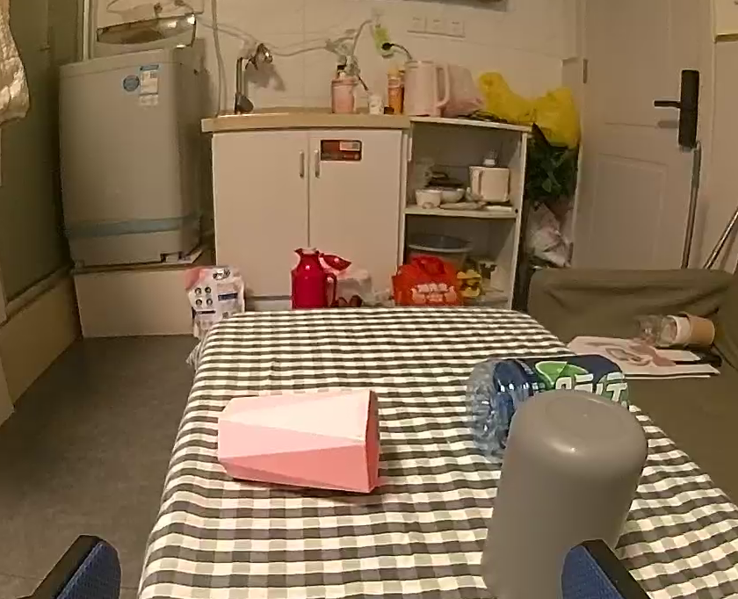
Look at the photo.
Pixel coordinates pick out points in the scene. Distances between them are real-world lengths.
The segment joining the spot at pixel (268, 162) and the spot at pixel (199, 498) has a length of 1.76 m.
The distance from the camera to the spot at pixel (535, 6) is 2.17 m.
Between the spot at pixel (462, 469) and the spot at pixel (268, 162), the one lying at greater depth is the spot at pixel (268, 162).
The distance between the camera and the spot at pixel (61, 86) comes out to 1.64 m.
The spot at pixel (24, 167) lies at roughly 1.53 m from the camera.
